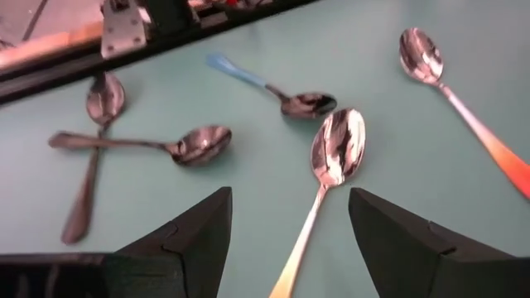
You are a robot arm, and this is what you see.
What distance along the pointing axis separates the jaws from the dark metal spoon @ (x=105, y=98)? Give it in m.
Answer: 0.153 m
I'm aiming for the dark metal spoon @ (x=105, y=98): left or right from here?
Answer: left
